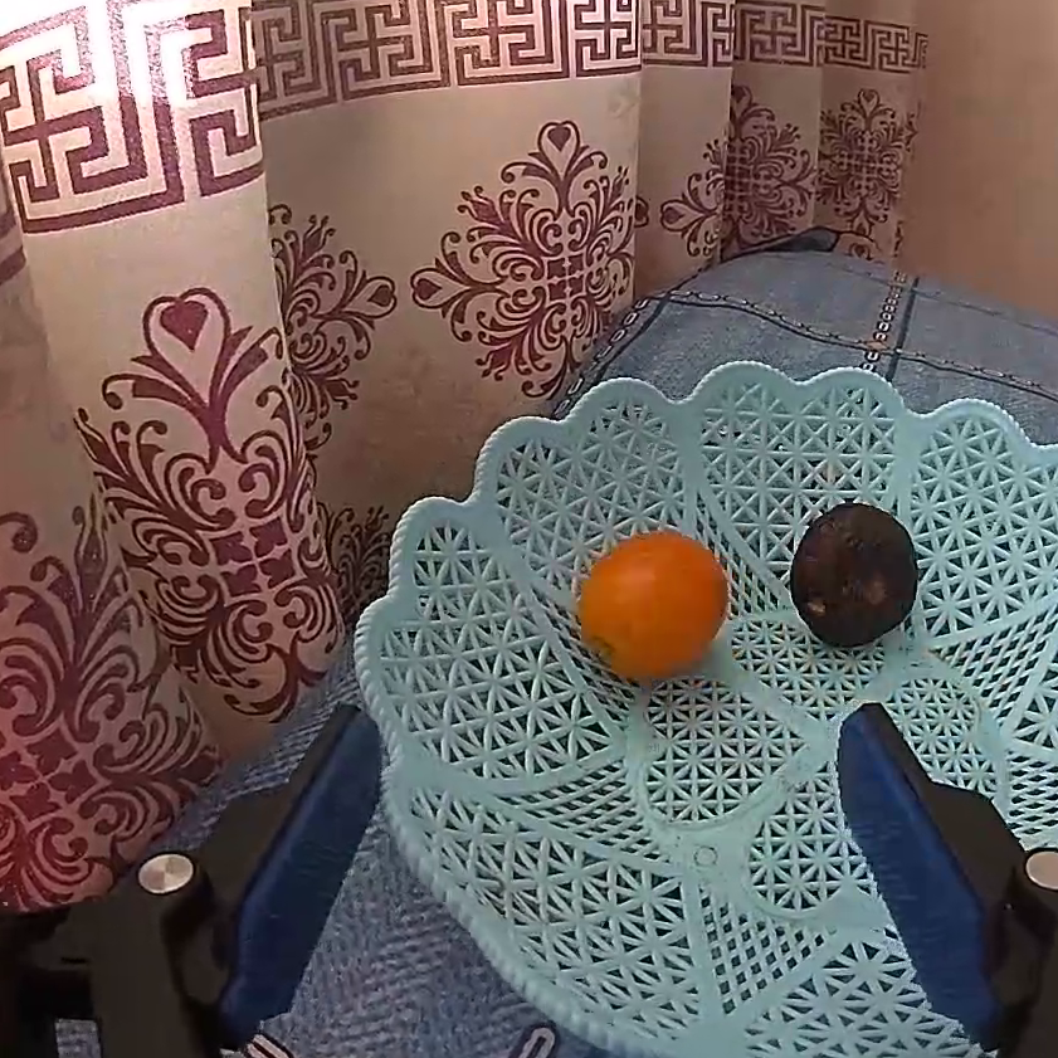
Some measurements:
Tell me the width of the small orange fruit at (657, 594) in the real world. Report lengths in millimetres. 39mm.
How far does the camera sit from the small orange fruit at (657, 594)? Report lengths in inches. 7.7in.
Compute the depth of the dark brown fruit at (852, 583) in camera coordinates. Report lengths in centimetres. 21.2cm.
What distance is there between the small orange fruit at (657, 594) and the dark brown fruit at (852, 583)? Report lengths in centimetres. 6.0cm.
